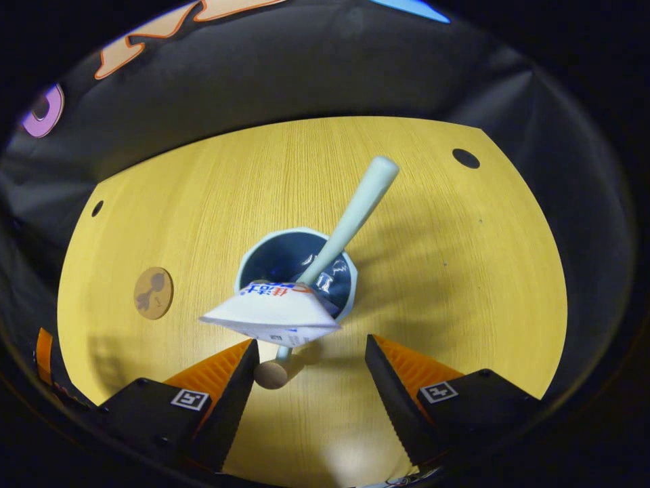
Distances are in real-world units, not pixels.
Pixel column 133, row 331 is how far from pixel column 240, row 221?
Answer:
246mm
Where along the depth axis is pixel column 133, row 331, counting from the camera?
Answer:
190mm
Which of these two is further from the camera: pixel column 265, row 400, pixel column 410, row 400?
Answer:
Pixel column 265, row 400
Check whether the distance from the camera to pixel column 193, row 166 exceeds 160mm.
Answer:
Yep
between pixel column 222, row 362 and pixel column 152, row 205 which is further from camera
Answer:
Pixel column 152, row 205
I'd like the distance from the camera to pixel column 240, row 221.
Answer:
259mm
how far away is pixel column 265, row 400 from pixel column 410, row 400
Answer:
169mm
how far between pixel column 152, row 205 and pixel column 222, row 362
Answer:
356mm
